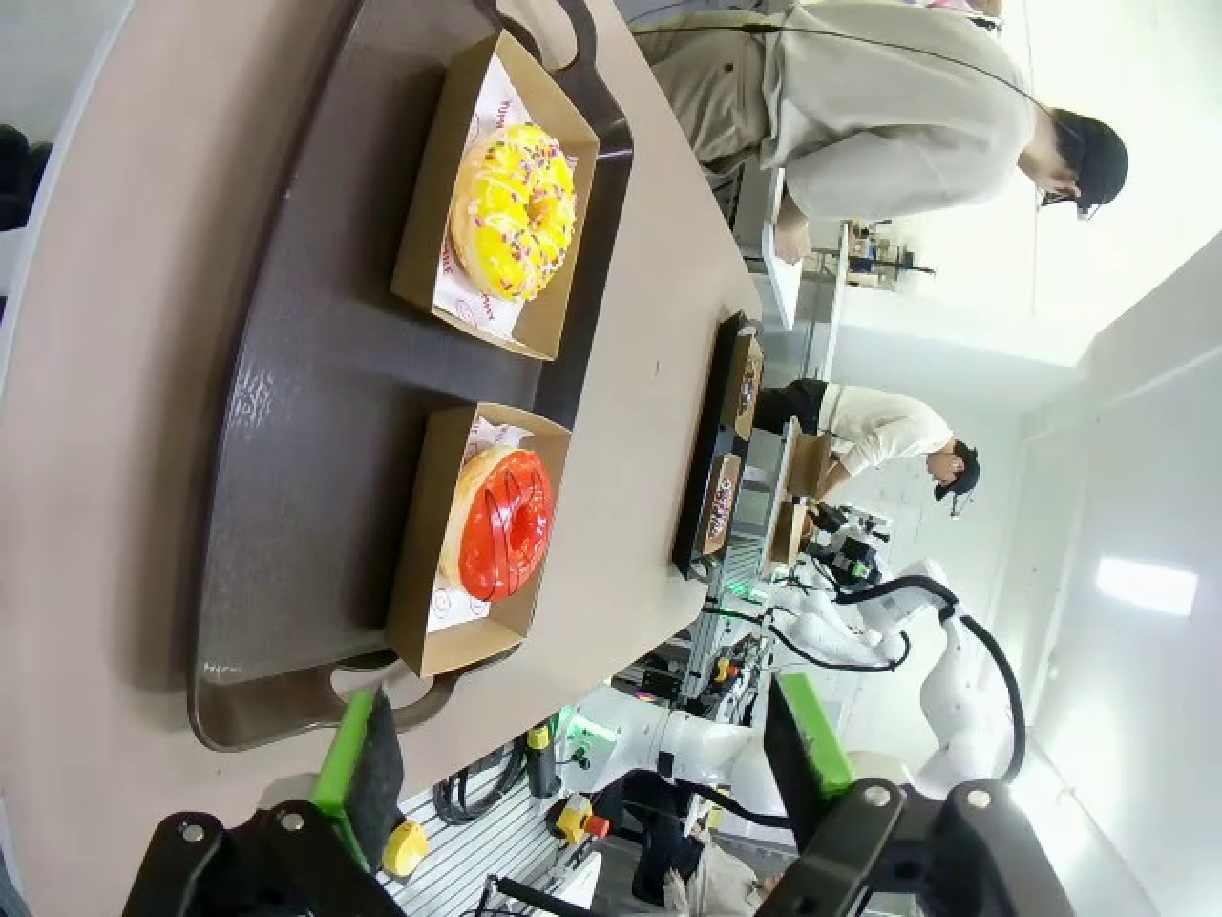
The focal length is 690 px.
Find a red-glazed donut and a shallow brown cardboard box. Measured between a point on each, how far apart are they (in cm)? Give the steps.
Red-glazed donut: pixel (499, 526), depth ≈ 39.4 cm
Shallow brown cardboard box: pixel (537, 333), depth ≈ 40.7 cm
Offset in the image plane ≈ 11.6 cm
Depth offset = 40.7 - 39.4 = 1.3 cm
Total distance = √(offset in the image plane² + depth offset²) = √(11.6² + 1.3²) = 11.7 cm
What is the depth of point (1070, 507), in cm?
332.1
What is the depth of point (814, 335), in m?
3.78
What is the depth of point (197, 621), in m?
0.23
